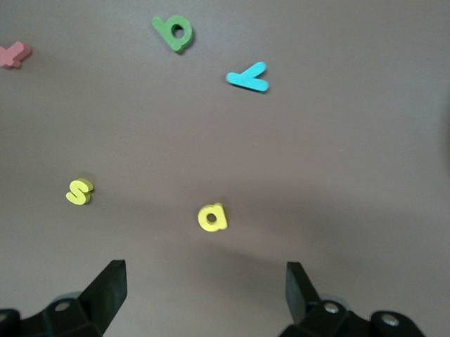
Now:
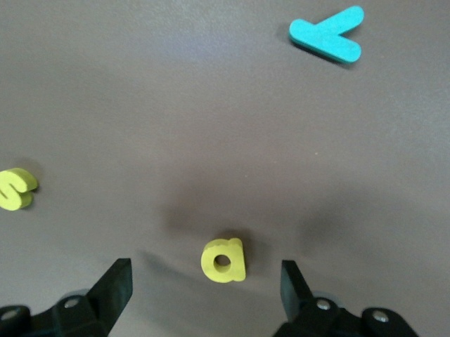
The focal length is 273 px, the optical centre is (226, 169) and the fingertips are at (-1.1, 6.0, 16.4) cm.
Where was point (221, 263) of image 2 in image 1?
[211, 219]
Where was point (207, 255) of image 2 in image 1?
[201, 215]
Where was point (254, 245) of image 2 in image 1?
[230, 205]
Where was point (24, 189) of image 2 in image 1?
[87, 190]
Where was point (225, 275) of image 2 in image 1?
[214, 226]
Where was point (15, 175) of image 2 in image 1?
[81, 182]
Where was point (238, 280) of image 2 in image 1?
[222, 228]
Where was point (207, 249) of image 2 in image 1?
[200, 211]
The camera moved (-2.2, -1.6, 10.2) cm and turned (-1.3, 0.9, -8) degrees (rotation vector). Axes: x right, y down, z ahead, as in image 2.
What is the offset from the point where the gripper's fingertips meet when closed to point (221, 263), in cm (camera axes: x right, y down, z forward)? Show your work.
In image 1: (211, 219)
Lens distortion: small
Without the rotation = (211, 219) rotated by (1.3, -0.9, 8) degrees = (200, 210)
Parallax in y = 210 − 263 = -53 px
Pixels from centre = 210 − 169 = 41 px
Depth = (focal length × move down − pixels from centre × move ahead) ÷ parallax = (273 × (-1.6) − 41 × 10.2) ÷ (-53) = (-436.8 − 418.2) ÷ (-53) = -855 ÷ (-53) = 16.1 cm
Right of the camera = (x − centre x) × depth ÷ focal length = (221 − 226) × 16.1 ÷ 273 = -0.3 cm
Down from the camera = (y − centre y) × depth ÷ focal length = (263 − 169) × 16.1 ÷ 273 = 5.5 cm
Offset = (right, down, depth) − fingertips = (-0.3, 5.5, 16.1) − (-1.1, 6.0, 16.4) = (0.8, -0.5, -0.3) cm
If I closed now, would that point be between the fingertips? yes
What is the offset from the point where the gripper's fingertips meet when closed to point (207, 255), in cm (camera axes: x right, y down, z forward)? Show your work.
In image 1: (201, 215)
Lens distortion: small
Without the rotation = (201, 215) rotated by (1.3, -0.9, 8) degrees = (191, 205)
Parallax in y = 205 − 255 = -50 px
Pixels from centre = 205 − 169 = 36 px
Depth = (focal length × move down − pixels from centre × move ahead) ÷ parallax = (273 × (-1.6) − 36 × 10.2) ÷ (-50) = (-436.8 − 367.2) ÷ (-50) = -804 ÷ (-50) = 16.1 cm
Right of the camera = (x − centre x) × depth ÷ focal length = (207 − 226) × 16.1 ÷ 273 = -1.1 cm
Down from the camera = (y − centre y) × depth ÷ focal length = (255 − 169) × 16.1 ÷ 273 = 5.1 cm
Offset = (right, down, depth) − fingertips = (-1.1, 5.1, 16.1) − (-1.1, 6.0, 16.4) = (0.0, -0.9, -0.3) cm
If I closed now, would that point be between the fingertips? yes
